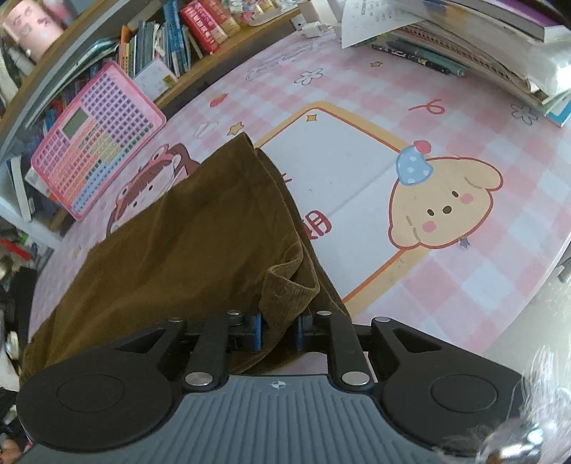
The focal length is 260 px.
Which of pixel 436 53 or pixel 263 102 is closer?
pixel 436 53

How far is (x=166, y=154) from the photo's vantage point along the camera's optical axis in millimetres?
399

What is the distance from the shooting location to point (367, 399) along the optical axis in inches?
1.91

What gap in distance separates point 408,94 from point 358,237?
171 millimetres

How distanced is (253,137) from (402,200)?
192mm

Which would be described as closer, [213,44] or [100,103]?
[100,103]

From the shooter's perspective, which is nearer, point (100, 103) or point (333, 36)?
point (333, 36)

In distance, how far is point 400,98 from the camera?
22.1 centimetres

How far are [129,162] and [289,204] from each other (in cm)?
45.9

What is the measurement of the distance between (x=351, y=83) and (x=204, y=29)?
0.430 m

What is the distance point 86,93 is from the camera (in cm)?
40.8

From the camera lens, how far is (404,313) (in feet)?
0.457

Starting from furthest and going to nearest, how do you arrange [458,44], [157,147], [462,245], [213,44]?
[213,44] > [157,147] > [458,44] > [462,245]

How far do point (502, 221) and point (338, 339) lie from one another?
0.147 meters

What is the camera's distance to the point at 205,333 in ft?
0.259

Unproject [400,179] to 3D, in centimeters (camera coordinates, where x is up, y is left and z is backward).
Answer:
(4.3, -9.4, -18.1)

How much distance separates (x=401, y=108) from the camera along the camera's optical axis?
0.214m

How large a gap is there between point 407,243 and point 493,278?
0.063 m

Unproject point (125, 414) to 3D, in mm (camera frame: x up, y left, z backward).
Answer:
(-37, 31, -39)

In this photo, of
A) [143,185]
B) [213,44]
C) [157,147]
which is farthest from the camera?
[213,44]

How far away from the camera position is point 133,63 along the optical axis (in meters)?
0.443

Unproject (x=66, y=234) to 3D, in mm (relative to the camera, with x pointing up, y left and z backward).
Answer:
(8, 541, -534)

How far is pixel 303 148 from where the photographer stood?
0.246m
